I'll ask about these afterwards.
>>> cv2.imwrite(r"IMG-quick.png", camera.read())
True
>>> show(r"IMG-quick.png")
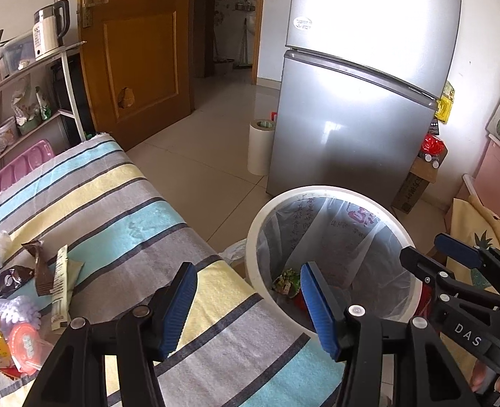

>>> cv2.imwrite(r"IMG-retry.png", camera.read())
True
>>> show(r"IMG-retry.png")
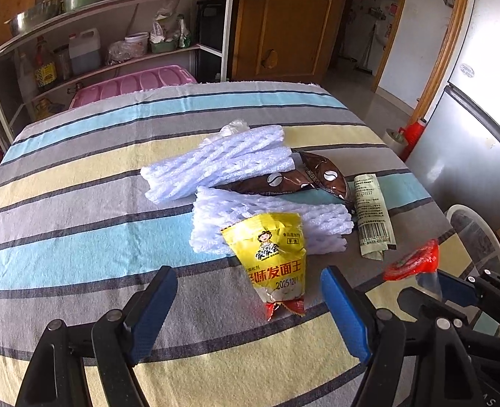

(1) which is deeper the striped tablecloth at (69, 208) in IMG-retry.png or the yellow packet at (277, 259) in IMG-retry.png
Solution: striped tablecloth
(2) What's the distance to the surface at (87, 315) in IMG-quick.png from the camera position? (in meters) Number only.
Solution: 0.139
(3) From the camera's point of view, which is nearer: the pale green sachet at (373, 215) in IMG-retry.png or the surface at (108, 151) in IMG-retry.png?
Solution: pale green sachet at (373, 215) in IMG-retry.png
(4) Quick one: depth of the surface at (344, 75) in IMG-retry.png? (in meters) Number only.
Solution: 2.310
